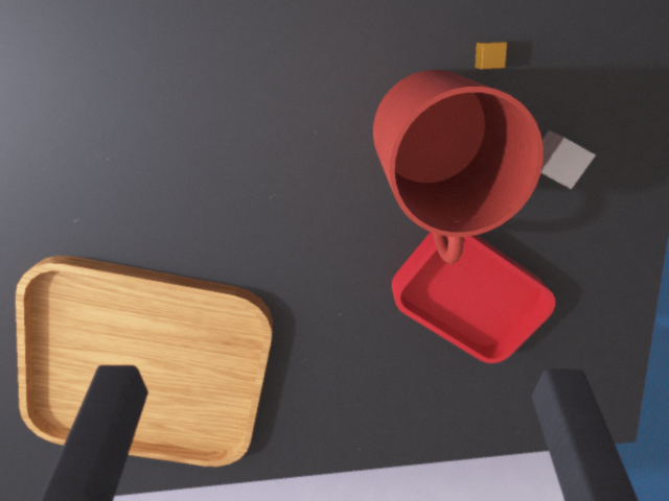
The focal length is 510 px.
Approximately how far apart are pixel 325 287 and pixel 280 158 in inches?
4.77

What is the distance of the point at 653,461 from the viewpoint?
1551 mm

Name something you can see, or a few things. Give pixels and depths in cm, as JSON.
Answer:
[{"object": "mug", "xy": [457, 154], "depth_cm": 39.8}, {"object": "tray", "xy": [473, 297], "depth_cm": 45.2}, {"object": "cube", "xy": [490, 54], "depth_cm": 35.6}]

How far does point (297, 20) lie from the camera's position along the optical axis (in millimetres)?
360

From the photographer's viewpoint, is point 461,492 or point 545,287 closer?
point 545,287

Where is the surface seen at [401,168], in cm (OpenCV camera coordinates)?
(5.3, -6.5, 40.1)

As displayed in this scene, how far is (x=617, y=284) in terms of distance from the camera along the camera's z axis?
45.2cm

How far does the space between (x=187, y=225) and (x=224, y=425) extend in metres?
0.213

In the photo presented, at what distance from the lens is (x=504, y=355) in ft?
1.489

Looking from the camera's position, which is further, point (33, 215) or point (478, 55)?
point (33, 215)

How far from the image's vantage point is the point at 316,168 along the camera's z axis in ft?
1.327

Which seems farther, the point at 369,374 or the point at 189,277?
the point at 369,374

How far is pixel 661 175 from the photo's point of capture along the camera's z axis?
1.350 ft

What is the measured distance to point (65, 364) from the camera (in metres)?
0.474

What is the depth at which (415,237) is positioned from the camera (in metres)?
0.430

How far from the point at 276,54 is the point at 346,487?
2.007ft

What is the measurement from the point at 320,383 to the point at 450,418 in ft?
0.451

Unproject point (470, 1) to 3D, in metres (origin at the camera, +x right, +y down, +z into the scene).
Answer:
(0.096, -0.175, 0.357)
